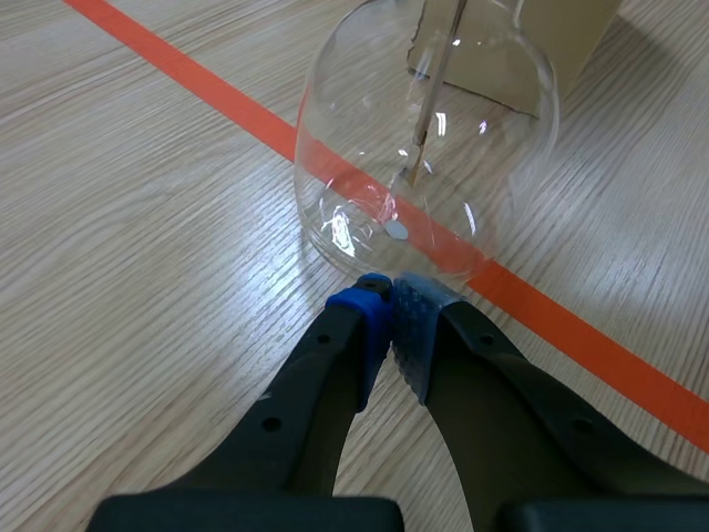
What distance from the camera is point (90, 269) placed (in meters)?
0.178

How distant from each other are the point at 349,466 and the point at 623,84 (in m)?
0.298

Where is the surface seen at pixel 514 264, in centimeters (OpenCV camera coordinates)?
(7.2, -0.5, 20.1)

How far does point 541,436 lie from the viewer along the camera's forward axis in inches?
2.56

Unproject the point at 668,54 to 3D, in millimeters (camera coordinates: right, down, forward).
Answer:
(226, -160, 314)

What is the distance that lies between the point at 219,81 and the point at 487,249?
0.179 m

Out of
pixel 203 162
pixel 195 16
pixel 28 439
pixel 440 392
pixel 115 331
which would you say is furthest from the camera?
pixel 195 16

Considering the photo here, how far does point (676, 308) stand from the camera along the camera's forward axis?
0.195m

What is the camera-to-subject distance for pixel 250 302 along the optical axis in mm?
177

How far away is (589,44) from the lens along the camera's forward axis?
22.1 cm

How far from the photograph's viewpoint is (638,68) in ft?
0.985

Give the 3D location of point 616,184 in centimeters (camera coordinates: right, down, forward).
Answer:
(14.1, -4.9, 23.5)

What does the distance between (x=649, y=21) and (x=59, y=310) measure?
17.27 inches

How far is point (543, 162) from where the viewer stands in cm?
23.7

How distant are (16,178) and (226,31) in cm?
15.5

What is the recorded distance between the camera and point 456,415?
0.093 metres

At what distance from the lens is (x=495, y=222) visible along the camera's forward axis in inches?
8.37

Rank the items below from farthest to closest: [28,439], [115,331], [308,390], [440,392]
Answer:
[115,331], [28,439], [440,392], [308,390]

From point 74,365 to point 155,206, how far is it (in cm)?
7.7

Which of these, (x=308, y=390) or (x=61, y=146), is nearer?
(x=308, y=390)

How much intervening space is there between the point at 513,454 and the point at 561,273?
14.7 centimetres

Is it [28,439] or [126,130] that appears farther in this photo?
[126,130]

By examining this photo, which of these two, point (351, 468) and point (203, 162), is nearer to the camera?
point (351, 468)
